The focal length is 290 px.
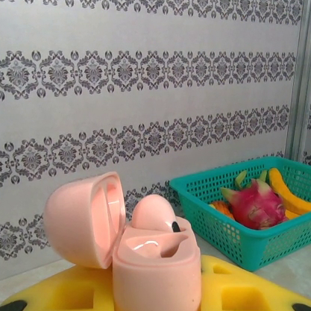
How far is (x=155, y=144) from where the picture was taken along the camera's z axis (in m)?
0.61

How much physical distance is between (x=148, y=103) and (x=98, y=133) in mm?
115

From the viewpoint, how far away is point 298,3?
0.74 m

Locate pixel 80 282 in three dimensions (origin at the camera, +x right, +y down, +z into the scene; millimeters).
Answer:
(-19, 31, 71)

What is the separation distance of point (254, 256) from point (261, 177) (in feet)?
0.88

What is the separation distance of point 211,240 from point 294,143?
0.44 meters

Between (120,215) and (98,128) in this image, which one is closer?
(120,215)

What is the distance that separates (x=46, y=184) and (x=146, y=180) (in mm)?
202

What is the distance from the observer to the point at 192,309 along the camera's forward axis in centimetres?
6.2

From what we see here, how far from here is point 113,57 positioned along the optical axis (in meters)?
0.52

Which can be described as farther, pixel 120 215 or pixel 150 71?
pixel 150 71

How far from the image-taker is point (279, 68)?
758mm

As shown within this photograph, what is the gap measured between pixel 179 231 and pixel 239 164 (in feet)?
2.23

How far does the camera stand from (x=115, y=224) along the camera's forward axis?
86 mm

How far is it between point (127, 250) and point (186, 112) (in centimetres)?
58.1

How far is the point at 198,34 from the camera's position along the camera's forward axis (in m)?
0.60

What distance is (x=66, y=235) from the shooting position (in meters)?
0.07

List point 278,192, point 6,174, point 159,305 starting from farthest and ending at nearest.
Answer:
point 278,192 → point 6,174 → point 159,305

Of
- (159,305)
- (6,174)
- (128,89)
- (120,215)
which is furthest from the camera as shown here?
(128,89)

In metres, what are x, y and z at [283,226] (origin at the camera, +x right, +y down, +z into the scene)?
(0.199, 0.111, 0.449)

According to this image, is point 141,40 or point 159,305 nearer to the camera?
point 159,305

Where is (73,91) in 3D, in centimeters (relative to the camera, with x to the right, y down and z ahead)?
(-13.8, -10.8, 49.6)

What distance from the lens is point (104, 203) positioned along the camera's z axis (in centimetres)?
8.0
